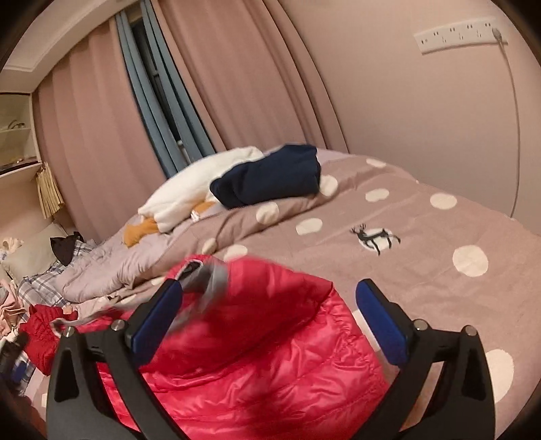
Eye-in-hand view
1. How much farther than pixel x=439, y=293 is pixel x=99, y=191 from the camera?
About 94.5cm.
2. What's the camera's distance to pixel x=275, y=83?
About 114.5cm.
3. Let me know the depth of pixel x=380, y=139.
About 101.0cm.
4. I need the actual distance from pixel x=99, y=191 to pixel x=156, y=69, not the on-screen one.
About 97.3cm.
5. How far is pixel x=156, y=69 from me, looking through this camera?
About 99.6cm.
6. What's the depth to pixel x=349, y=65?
About 87.3cm.
